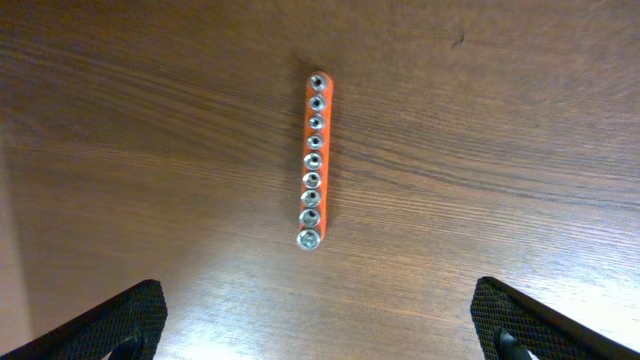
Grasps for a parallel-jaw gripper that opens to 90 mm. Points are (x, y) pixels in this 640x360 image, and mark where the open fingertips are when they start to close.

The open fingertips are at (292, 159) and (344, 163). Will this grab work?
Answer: Yes

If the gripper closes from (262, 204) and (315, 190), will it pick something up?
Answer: No

